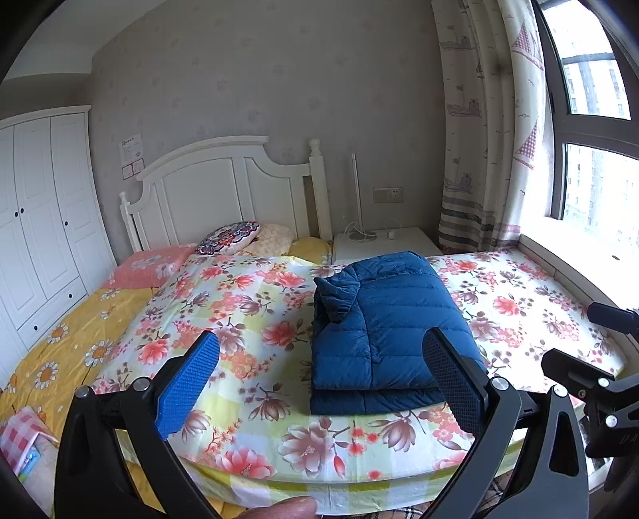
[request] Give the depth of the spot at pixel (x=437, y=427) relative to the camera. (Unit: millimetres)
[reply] 258 millimetres, roughly.
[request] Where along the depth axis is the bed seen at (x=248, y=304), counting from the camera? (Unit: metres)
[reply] Its depth is about 0.564 metres.
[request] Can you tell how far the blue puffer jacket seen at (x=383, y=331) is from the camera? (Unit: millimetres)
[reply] 339 millimetres from the camera.
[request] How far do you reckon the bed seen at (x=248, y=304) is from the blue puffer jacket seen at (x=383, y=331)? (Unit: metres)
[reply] About 0.345 metres, straight-line.
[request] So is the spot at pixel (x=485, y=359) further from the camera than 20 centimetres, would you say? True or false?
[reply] true
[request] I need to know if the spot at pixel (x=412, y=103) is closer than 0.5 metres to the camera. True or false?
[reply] false
